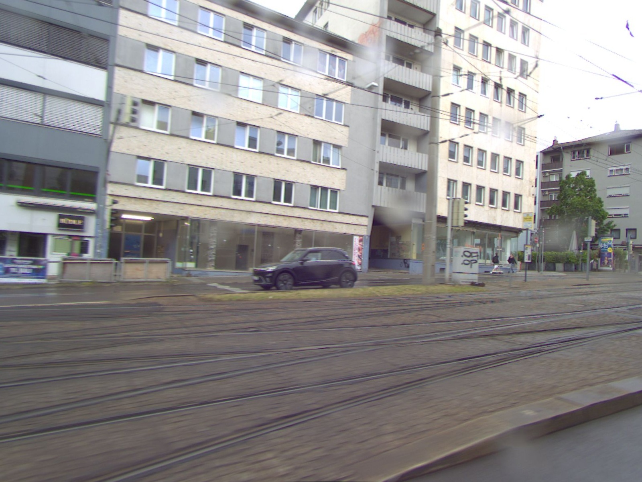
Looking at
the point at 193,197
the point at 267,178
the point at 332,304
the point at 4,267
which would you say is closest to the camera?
the point at 332,304

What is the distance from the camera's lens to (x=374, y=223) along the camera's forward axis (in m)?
33.1

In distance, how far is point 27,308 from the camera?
8.53 m

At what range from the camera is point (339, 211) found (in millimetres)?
25438

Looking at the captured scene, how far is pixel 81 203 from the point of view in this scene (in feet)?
61.1

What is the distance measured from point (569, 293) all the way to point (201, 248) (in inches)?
855

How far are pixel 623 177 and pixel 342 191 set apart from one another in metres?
45.8

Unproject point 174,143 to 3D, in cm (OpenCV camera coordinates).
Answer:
(-761, -483, 2072)

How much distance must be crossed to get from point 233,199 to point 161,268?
593 cm

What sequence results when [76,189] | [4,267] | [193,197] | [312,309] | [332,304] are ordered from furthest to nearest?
[193,197], [76,189], [4,267], [332,304], [312,309]

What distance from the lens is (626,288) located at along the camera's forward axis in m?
14.4

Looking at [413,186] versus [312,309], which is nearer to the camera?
[312,309]

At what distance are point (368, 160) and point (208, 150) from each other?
10556 millimetres

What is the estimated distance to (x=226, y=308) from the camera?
347 inches

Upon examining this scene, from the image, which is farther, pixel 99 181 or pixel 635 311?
pixel 99 181

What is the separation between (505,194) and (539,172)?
32.7 meters

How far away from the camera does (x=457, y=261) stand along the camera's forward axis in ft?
54.2

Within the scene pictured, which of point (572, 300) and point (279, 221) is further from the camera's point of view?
point (279, 221)

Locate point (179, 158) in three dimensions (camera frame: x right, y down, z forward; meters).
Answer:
(-7.34, -4.15, 20.78)

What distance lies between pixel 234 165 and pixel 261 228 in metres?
7.60

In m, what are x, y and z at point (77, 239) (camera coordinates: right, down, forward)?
(-11.45, -0.07, 18.85)

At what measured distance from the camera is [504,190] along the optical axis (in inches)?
1279

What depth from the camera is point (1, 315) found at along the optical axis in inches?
293
